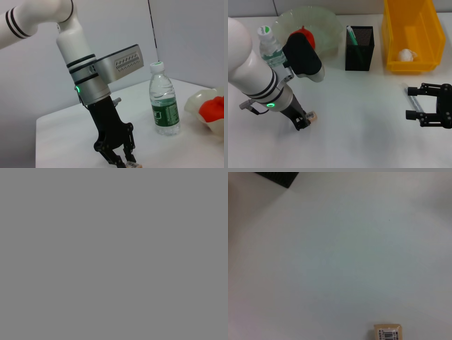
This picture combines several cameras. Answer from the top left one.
How long would the bottle at 164,105 be if I held it up to a ruler, in mm? Just the number.
=> 180
width check, the bottle at 164,105 vs 40 mm: is it wider
True or false?
=> True
Estimate the camera's range to the bottle at 164,105. Measure in mm. Just the number.
=> 493
